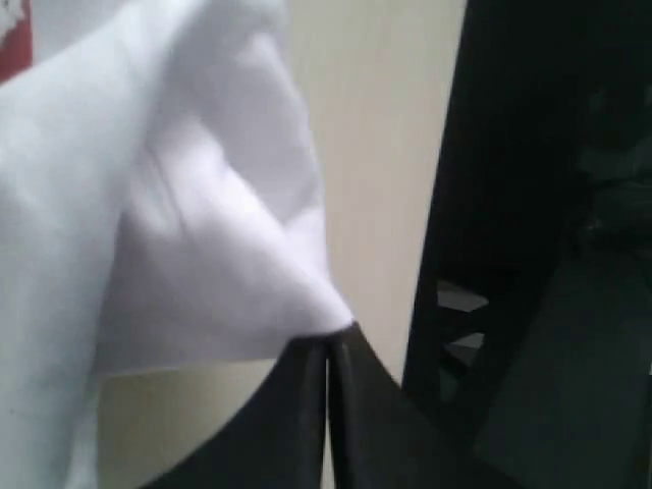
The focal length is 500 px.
> Now find how far the surface at (308, 458) is from the surface at (400, 409). Answer in cm. A rough figure will do.
Roughly 2cm in a straight line.
> Of the surface at (425, 88) and the surface at (308, 458), which has the smaller depth?
Pretty sure it's the surface at (308, 458).
> Can you estimate how far the surface at (347, 423) is from the surface at (286, 441) in cm? A rough figure will do.
Straight line: 1cm.
> At what distance from the camera does the surface at (400, 409) appear in cm? A rough figure will do.
Close to 8cm.
> I want to know how far the surface at (514, 341) is from the camera. Answer in cm. A rough figure will do.
Approximately 26cm.
> Tell me the distance from the viewpoint to the surface at (359, 391). Answer in cm. A rough figure will do.
About 8cm from the camera.
> Say whether the surface at (286, 441) is located less than 5cm from the camera that shot this.
no
> If I'm looking through this camera, how far away is the surface at (347, 423) in cm? A rough figure will do.
Around 8cm.
